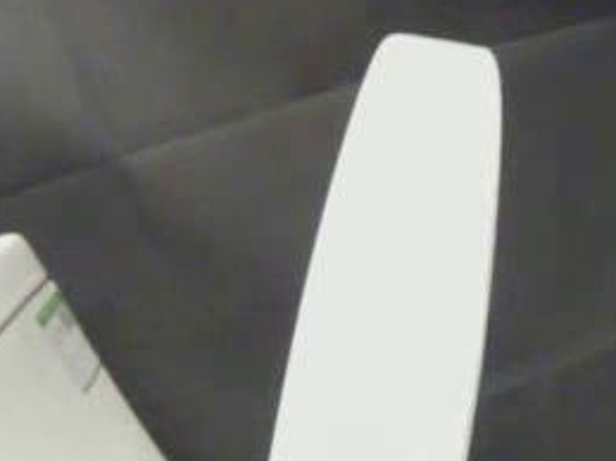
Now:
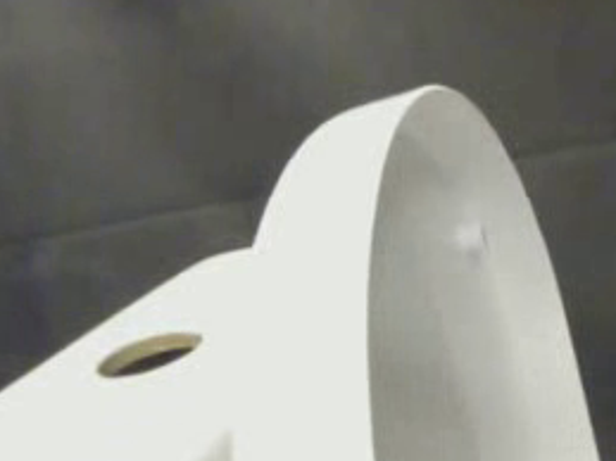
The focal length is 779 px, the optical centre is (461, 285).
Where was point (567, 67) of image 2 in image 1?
[222, 41]
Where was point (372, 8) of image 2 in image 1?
[28, 18]
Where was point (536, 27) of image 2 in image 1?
[185, 7]
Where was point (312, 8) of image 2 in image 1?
out of view
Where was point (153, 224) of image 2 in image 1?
out of view
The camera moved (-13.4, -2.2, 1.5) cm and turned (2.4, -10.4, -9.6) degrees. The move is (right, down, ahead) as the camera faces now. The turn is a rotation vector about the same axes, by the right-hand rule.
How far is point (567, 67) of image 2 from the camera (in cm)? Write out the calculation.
In image 1: (222, 41)
Lens distortion: too large to triangulate
Depth ≈ 61.0 cm
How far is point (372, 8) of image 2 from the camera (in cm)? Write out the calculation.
In image 1: (28, 18)
Lens distortion: too large to triangulate
Depth ≈ 56.9 cm
